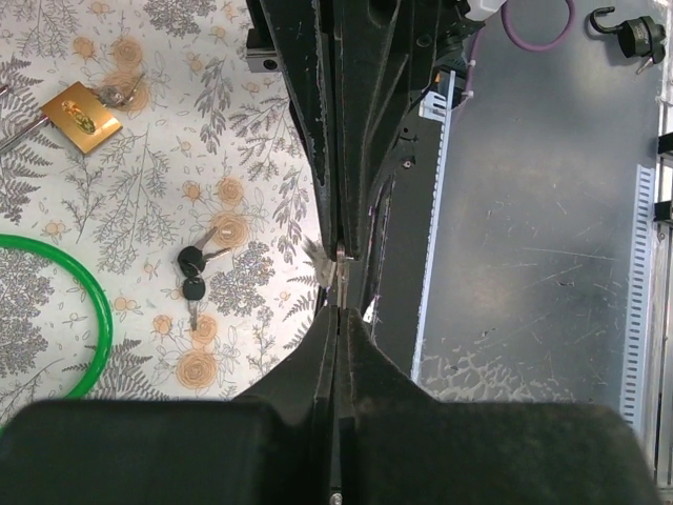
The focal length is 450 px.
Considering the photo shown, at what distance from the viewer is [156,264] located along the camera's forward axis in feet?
1.50

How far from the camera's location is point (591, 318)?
632 mm

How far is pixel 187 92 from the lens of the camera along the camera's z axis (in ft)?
1.58

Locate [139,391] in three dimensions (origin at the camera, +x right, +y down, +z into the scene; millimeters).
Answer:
(-193, 137, 443)

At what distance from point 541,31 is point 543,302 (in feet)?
1.28

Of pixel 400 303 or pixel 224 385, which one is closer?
pixel 224 385

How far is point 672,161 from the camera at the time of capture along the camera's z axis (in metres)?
0.71

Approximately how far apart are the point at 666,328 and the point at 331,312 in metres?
0.76

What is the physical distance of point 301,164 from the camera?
51.4 cm

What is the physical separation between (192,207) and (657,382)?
27.81 inches

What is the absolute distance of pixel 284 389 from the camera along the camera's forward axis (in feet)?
0.26

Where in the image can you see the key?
(343,282)

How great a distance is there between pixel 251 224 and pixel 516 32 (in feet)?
1.53

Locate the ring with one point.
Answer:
[106,326]

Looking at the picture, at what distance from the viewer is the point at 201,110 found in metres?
0.48

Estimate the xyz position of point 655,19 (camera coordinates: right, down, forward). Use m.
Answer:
(0.520, -0.380, 0.722)

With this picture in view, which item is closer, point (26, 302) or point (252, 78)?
point (26, 302)

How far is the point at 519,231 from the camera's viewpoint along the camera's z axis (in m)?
0.60

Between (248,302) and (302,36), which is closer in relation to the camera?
(302,36)
